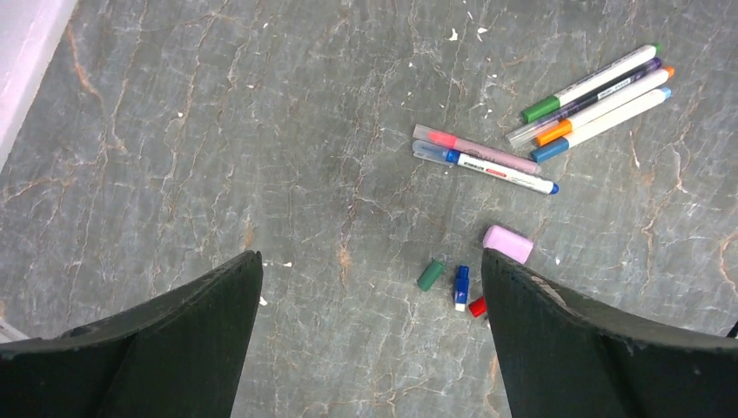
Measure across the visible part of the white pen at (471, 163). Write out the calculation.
True size ≈ 13.4 cm
Opposite edges: (412, 147), (558, 188)
Size in pixels = √((558 - 412)² + (188 - 147)²) = 152 px
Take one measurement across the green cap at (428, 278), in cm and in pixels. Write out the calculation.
True size ≈ 3.1 cm
Opposite edges: (420, 289), (440, 263)
Size in pixels = √((440 - 420)² + (289 - 263)²) = 33 px
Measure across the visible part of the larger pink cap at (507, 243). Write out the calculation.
True size ≈ 4.2 cm
Opposite edges: (485, 234), (529, 253)
Size in pixels = √((529 - 485)² + (253 - 234)²) = 48 px
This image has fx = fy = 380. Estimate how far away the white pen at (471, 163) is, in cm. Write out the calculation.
Depth = focal length · true size / size in pixels = 380 · 13.4 / 152 = 33.5 cm
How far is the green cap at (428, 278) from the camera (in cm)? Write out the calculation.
Depth = focal length · true size / size in pixels = 380 · 3.1 / 33 = 35.7 cm
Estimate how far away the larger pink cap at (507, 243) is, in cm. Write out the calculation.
Depth = focal length · true size / size in pixels = 380 · 4.2 / 48 = 33.2 cm
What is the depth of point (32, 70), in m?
0.388
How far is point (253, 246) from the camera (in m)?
0.377
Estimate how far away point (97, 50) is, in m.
0.379
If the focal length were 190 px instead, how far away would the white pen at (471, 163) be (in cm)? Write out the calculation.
Depth = focal length · true size / size in pixels = 190 · 13.4 / 152 = 16.8 cm
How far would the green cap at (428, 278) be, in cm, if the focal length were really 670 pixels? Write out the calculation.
Depth = focal length · true size / size in pixels = 670 · 3.1 / 33 = 62.9 cm
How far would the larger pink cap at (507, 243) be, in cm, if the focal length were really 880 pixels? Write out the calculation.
Depth = focal length · true size / size in pixels = 880 · 4.2 / 48 = 77.0 cm
